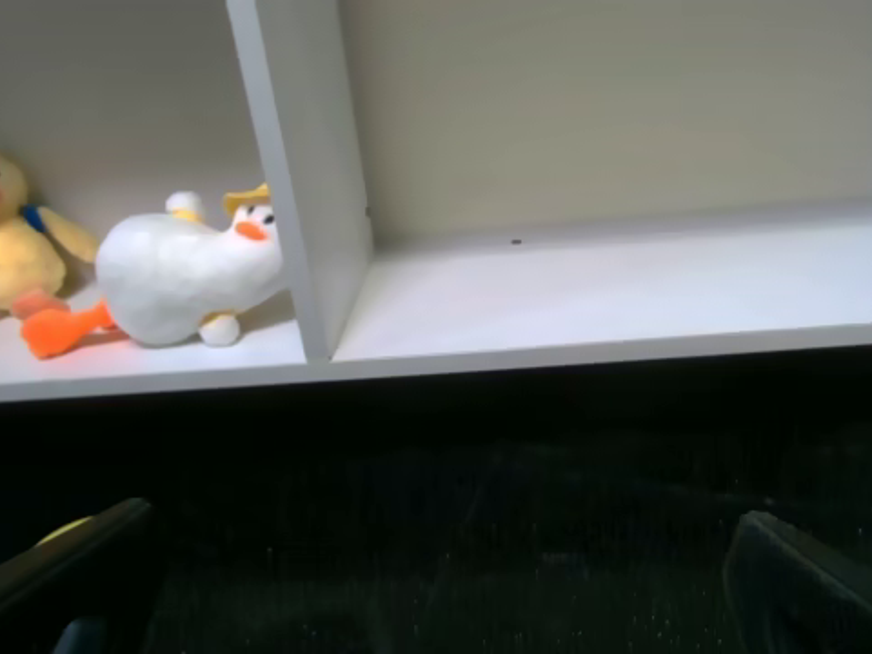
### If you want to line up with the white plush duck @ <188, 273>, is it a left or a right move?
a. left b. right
a

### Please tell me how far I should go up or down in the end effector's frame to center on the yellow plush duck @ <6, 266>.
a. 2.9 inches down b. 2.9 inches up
a

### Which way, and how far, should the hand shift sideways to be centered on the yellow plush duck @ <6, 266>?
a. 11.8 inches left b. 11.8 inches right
a

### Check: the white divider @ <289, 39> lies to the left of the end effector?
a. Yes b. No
a

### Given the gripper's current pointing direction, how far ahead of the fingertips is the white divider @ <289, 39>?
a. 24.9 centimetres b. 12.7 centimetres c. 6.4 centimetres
a

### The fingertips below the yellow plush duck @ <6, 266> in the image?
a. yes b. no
a

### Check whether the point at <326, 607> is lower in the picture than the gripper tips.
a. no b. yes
b

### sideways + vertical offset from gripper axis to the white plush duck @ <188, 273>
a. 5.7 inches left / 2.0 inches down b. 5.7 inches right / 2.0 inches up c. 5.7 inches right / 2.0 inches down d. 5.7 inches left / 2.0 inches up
a

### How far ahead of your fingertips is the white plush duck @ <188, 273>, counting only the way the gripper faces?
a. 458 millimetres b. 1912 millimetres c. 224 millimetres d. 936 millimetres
c

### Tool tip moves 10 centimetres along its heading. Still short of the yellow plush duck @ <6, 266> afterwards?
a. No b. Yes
b

